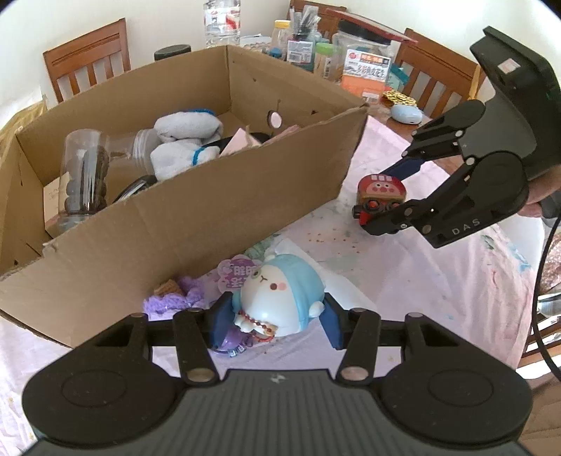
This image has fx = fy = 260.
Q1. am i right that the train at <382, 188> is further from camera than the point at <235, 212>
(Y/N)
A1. Y

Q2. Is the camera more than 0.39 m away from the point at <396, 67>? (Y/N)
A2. Y

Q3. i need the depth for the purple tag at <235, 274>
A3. 0.199 m

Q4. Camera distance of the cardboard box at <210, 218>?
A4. 0.149 m

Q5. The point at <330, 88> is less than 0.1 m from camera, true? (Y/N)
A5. N

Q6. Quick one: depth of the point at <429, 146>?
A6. 0.195 m

